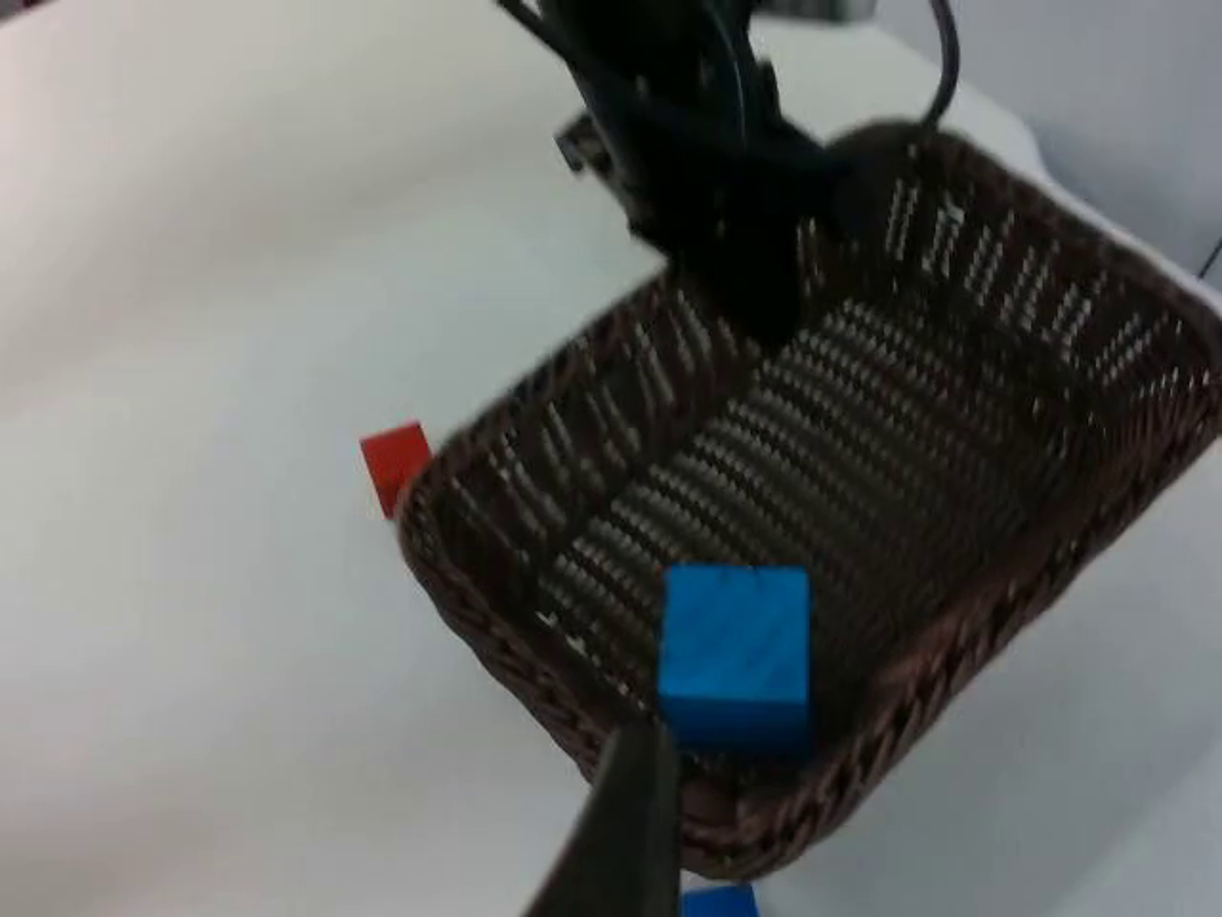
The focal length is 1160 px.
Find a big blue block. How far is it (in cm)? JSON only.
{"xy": [736, 621], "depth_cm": 44.4}
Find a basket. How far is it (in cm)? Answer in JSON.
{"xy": [990, 390], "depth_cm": 56.9}
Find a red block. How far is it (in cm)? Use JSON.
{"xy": [396, 453], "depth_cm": 53.8}
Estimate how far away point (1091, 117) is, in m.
0.68
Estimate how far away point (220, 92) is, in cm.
71.7
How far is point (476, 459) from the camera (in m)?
0.48
